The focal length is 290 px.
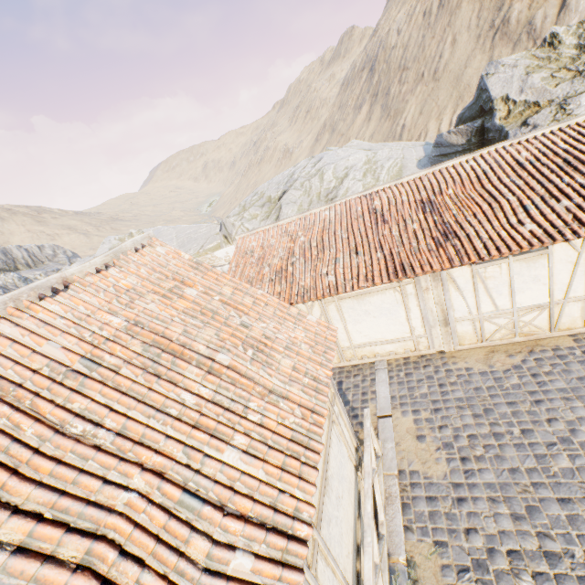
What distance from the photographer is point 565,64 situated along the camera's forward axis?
43.8ft

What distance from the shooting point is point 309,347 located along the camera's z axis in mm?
5184

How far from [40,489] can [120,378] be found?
1167 millimetres

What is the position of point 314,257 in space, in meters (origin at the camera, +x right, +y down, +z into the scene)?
(0.66, -1.04, 8.63)

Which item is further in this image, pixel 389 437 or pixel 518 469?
pixel 389 437

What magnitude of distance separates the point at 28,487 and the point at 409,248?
297 inches

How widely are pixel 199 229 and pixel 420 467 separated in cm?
2415

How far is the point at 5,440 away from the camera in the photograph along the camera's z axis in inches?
101

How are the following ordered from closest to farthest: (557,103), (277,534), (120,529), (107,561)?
(107,561) < (120,529) < (277,534) < (557,103)

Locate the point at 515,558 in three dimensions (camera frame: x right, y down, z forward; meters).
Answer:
(3.32, 3.97, 4.36)

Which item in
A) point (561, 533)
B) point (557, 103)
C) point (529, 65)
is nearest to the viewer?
point (561, 533)

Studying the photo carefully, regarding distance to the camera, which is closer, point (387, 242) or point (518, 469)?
point (518, 469)

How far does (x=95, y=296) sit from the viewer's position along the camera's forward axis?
4184 millimetres

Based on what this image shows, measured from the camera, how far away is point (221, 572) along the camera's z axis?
2.47 meters

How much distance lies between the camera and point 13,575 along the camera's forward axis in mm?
2039

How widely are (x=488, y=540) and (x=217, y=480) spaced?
467cm

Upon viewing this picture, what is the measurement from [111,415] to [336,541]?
10.9 ft

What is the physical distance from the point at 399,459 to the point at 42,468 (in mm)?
6163

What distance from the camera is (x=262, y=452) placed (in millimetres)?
3406

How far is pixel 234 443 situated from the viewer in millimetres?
3375

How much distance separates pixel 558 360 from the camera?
22.8 ft

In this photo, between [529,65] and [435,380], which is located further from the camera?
[529,65]

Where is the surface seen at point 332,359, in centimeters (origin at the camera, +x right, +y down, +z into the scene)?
(71, 119, 519)
